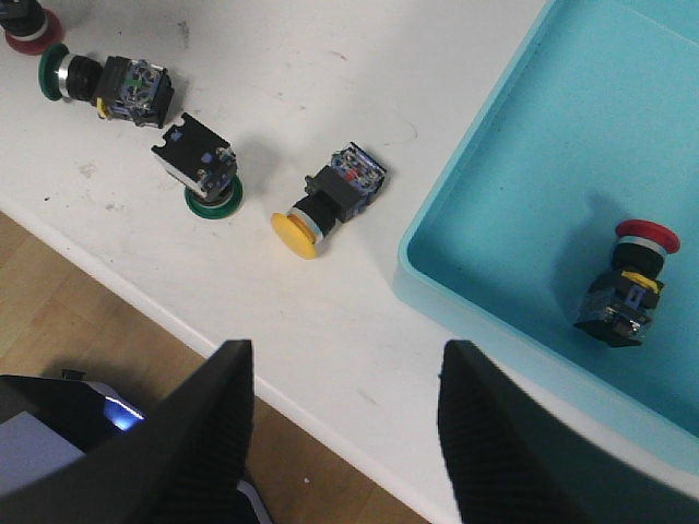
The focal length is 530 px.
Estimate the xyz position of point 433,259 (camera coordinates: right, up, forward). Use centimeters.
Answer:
(5.4, -0.6, 36.3)

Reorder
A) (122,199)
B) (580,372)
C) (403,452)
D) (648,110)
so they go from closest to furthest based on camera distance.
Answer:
(580,372)
(403,452)
(122,199)
(648,110)

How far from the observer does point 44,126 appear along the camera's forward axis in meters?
0.38

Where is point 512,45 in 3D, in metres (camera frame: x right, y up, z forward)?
(0.124, 0.160, 0.421)

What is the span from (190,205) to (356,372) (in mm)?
157

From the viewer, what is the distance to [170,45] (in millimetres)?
402

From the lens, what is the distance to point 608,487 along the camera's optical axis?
0.07 meters

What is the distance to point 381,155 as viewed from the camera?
1.272ft

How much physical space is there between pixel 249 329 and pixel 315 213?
87mm

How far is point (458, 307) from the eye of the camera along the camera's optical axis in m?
0.27

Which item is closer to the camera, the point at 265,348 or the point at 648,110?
the point at 265,348

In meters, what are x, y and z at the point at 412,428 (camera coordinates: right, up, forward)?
(0.037, -0.112, 0.338)

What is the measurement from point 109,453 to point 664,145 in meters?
0.43

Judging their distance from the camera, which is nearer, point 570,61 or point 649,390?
point 649,390

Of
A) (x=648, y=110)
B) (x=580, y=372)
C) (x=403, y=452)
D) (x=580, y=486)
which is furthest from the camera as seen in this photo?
(x=648, y=110)

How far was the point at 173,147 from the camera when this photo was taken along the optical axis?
30.0cm

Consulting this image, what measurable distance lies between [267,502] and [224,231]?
0.86 metres

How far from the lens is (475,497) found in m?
0.09

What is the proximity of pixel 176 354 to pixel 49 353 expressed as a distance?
0.815ft

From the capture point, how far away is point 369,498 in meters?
1.08

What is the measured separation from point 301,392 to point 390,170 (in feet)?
0.54

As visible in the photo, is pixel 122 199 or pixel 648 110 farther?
pixel 648 110

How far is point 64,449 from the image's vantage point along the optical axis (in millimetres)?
791
